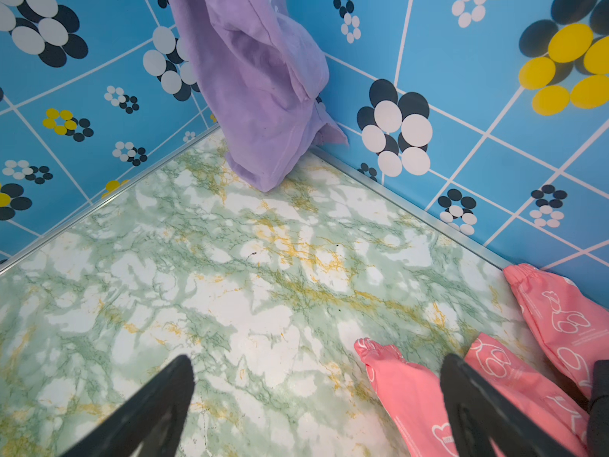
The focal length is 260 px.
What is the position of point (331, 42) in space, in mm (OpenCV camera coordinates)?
(48, -303, 431)

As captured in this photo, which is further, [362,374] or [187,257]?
[187,257]

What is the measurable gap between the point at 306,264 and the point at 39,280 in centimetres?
47.0

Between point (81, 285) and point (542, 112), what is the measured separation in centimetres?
73.1

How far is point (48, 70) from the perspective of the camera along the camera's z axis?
17.51 inches

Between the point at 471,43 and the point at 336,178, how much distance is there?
0.300 metres

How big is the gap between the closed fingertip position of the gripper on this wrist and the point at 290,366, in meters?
0.309

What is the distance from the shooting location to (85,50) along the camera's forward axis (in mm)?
464

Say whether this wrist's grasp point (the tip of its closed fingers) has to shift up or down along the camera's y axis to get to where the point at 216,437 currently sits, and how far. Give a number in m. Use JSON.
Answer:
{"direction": "down", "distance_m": 0.203}

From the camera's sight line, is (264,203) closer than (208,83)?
No

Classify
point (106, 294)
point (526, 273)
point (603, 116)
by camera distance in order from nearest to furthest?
1. point (603, 116)
2. point (526, 273)
3. point (106, 294)

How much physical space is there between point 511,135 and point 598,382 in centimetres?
28.7

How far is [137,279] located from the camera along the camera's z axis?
458mm

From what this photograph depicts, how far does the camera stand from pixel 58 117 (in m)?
0.489

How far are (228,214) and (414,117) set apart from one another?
0.379 m

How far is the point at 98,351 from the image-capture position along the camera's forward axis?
0.402 m

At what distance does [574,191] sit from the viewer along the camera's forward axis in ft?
1.053

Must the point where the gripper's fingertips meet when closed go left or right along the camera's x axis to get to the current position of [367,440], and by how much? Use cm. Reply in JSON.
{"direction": "right", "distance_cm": 7.6}

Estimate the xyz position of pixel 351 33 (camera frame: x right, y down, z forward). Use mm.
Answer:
(77, -293, 397)

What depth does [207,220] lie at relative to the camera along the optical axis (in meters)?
0.512

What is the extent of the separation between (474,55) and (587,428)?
0.403 metres

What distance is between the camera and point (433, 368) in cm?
35.6

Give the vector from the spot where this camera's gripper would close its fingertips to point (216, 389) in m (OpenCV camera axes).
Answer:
(-0.124, 0.161, 0.269)

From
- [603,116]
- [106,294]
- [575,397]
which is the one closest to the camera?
[603,116]

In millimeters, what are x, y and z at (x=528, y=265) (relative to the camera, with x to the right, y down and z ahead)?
(366, 57, 402)

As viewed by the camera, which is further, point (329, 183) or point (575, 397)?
point (329, 183)

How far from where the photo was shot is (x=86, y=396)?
14.71 inches
